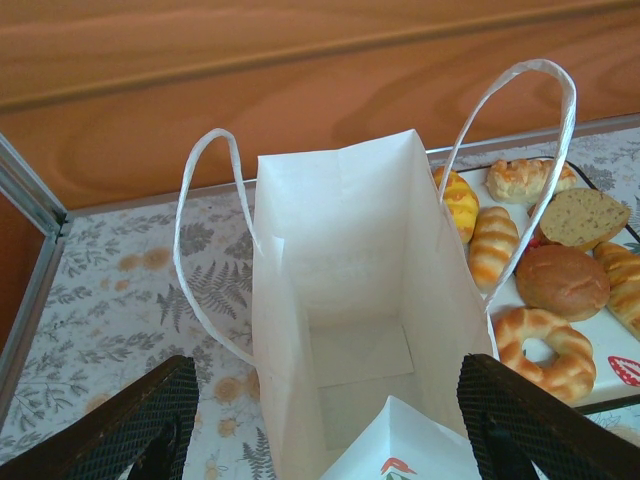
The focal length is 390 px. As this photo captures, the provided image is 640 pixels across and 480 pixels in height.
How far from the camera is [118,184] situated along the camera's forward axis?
2.112 ft

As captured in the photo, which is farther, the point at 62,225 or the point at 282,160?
the point at 62,225

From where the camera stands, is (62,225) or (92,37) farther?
(62,225)

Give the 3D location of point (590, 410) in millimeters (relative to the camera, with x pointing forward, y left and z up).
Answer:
(376, -263, -167)

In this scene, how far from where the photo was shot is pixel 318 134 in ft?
2.064

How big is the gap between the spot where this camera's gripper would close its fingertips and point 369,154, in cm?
20.5

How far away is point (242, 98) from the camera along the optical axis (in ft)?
1.854

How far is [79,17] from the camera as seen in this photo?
0.456 metres

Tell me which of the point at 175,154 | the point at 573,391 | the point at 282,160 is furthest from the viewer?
the point at 175,154

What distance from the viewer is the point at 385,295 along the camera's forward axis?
0.424 meters

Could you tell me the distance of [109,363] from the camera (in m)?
0.466

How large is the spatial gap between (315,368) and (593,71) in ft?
2.064

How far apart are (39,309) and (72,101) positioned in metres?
0.288

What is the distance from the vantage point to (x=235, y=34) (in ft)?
1.631

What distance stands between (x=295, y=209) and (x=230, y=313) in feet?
0.793

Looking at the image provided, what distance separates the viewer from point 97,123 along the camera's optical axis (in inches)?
22.02

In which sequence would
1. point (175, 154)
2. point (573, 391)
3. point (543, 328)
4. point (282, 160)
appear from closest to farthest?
point (282, 160)
point (573, 391)
point (543, 328)
point (175, 154)

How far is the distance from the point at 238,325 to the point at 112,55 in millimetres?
379

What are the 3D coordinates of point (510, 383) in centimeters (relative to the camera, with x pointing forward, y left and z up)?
(7.3, -3.6, -2.7)

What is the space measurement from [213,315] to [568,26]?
638mm

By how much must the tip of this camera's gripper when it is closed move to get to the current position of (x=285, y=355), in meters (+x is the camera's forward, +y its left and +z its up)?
(0.132, 0.022, -0.035)

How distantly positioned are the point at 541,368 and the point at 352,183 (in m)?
0.286

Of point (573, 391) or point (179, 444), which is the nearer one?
point (179, 444)

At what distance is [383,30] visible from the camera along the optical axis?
1.714 ft

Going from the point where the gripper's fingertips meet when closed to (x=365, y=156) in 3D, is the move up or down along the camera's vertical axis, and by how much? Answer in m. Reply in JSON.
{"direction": "up", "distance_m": 0.091}

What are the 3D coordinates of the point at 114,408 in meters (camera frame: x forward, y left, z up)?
(0.066, 0.035, -0.029)

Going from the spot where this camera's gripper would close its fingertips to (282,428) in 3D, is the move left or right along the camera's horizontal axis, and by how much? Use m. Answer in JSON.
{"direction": "left", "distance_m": 0.019}
